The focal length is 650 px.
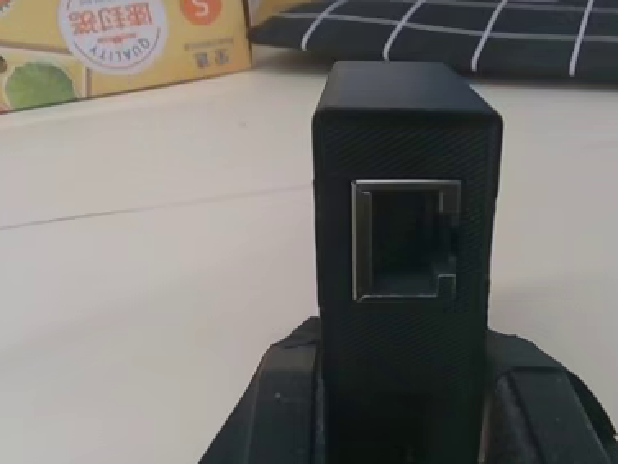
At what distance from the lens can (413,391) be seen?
78 millimetres

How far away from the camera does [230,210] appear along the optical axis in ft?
0.65

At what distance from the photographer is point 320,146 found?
0.07 meters

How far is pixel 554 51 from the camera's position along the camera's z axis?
0.877 feet

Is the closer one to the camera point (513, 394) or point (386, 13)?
point (513, 394)

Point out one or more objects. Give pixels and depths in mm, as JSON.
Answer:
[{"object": "black box", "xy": [402, 238], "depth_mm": 76}]

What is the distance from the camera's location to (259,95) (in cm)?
29.7

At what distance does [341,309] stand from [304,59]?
279 millimetres

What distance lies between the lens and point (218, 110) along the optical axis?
0.934 ft

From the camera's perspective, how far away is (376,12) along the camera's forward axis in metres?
0.32

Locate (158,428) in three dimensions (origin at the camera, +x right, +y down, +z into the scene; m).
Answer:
(-0.028, 0.037, 0.119)

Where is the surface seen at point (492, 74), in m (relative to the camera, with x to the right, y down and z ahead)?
(0.078, -0.066, 0.276)

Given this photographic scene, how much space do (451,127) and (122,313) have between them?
0.353ft

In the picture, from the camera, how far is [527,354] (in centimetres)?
7.9

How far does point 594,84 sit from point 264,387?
0.24 meters

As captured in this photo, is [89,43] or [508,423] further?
[89,43]

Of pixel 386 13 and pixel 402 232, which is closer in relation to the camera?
pixel 402 232
